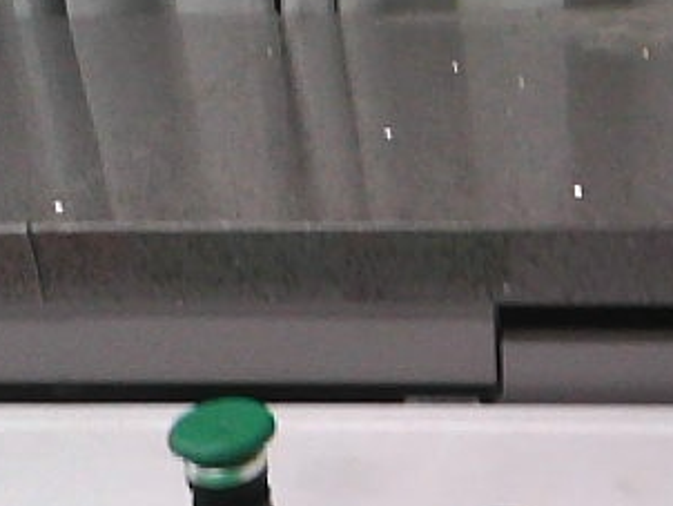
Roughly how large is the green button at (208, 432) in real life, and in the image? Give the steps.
Actual size ≈ 3.5 cm
Opposite edges: (172, 432), (272, 432)
Size in pixels = 272 - 172 = 100 px
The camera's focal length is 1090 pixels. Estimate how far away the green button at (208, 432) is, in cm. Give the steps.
Distance from the camera = focal length · actual size / size in pixels = 1090 · 3.5 / 100 = 38.1 cm
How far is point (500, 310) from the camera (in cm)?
53.9
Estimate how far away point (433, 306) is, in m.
0.527
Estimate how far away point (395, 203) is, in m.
0.541
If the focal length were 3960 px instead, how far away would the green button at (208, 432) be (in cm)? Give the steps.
Distance from the camera = focal length · actual size / size in pixels = 3960 · 3.5 / 100 = 138.6 cm
